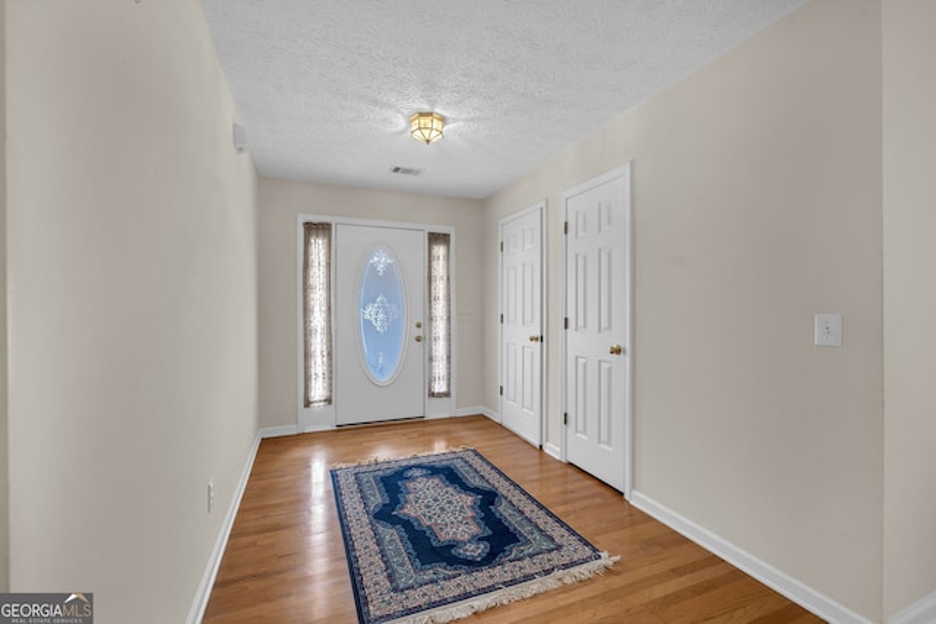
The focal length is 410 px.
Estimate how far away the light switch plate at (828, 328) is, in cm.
167.6
